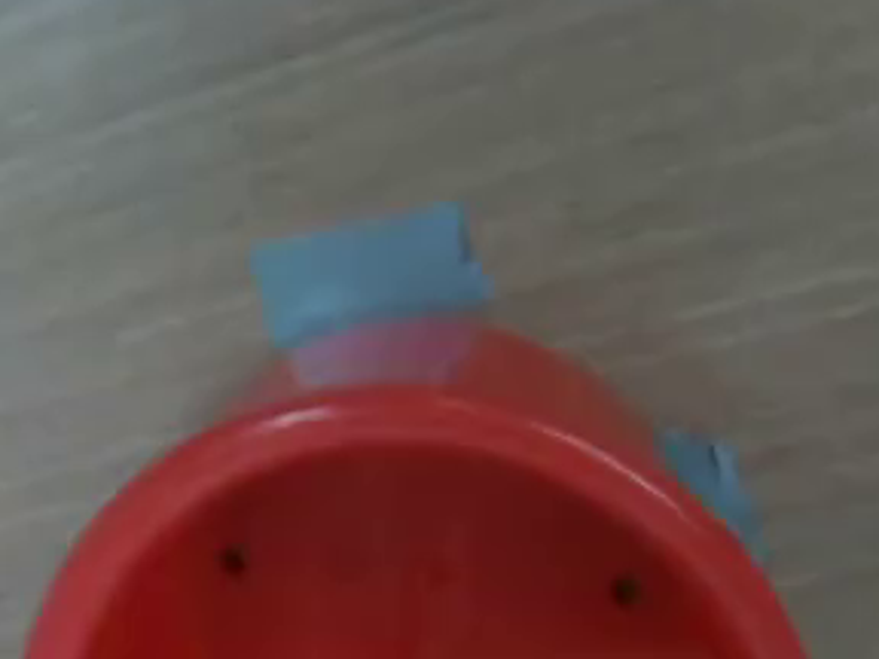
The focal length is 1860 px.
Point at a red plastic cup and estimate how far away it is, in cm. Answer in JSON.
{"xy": [434, 535], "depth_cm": 28.5}
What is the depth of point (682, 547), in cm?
20.7
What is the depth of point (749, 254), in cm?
27.6
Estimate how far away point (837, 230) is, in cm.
27.3
